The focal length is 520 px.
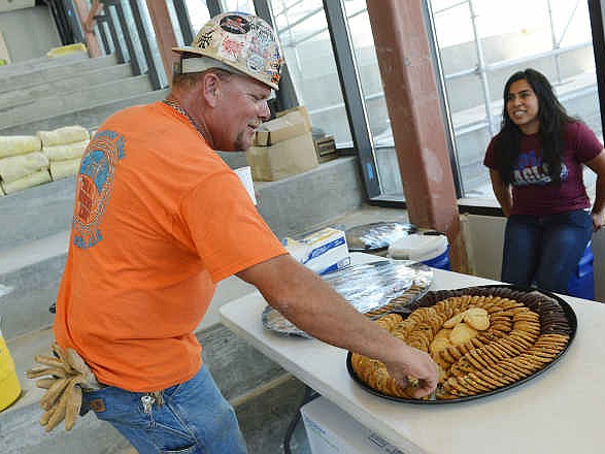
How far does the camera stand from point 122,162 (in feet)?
3.22

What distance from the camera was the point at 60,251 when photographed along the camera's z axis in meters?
2.67

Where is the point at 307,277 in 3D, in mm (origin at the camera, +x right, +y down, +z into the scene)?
(9, 84, 884)

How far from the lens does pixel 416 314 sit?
3.89ft

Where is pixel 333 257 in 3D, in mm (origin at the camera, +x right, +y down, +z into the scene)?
(97, 95, 1646)

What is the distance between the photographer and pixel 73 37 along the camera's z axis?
963cm

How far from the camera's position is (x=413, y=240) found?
2.09 m

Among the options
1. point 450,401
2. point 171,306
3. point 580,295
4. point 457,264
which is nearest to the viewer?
point 450,401

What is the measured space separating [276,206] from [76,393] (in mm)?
2140

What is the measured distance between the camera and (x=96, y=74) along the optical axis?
219 inches

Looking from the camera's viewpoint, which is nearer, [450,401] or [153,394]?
[450,401]

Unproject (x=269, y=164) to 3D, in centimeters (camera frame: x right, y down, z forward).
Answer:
(-21, -39, 332)

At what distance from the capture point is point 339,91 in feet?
11.7

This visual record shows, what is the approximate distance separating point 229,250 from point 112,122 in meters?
0.43

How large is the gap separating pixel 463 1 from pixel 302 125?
1164 millimetres

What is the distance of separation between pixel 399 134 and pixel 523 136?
0.58 m

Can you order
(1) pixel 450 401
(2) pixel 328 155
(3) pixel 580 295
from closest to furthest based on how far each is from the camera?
(1) pixel 450 401
(3) pixel 580 295
(2) pixel 328 155

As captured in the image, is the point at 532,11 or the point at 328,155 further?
the point at 328,155

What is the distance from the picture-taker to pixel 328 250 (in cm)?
163

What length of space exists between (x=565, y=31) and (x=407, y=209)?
3.64ft

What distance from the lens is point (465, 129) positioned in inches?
119

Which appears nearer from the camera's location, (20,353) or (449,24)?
(20,353)

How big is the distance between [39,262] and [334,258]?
1653mm
